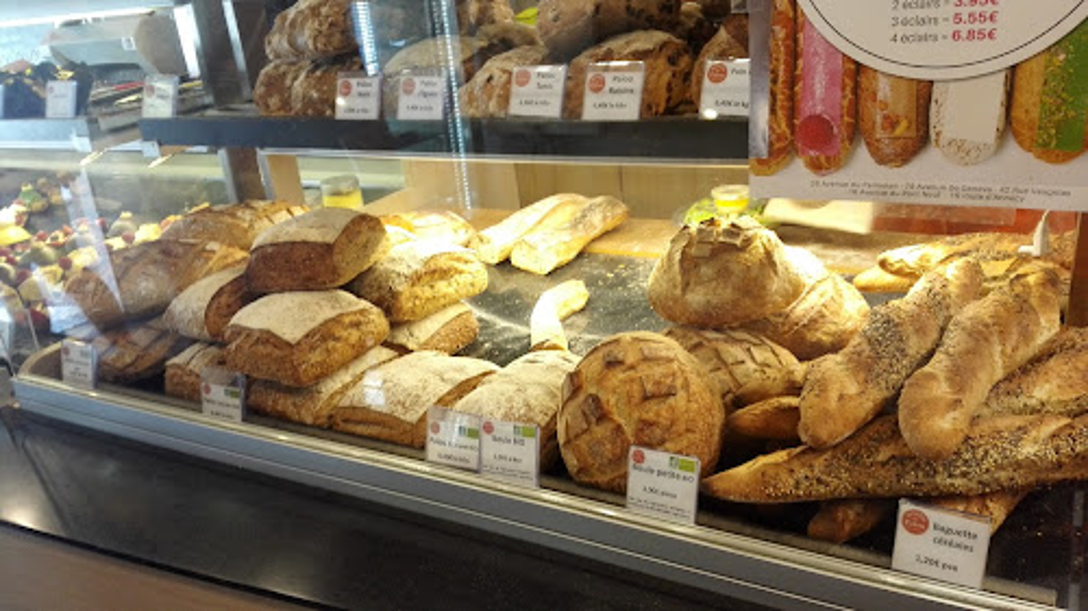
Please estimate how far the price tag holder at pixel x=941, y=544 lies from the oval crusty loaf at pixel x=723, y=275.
approximately 0.39 meters

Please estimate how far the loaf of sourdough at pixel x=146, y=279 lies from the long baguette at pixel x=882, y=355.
approximately 1.07 meters

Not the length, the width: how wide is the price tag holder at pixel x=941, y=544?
approximately 0.08 meters

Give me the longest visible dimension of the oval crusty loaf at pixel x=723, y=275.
approximately 0.17 meters

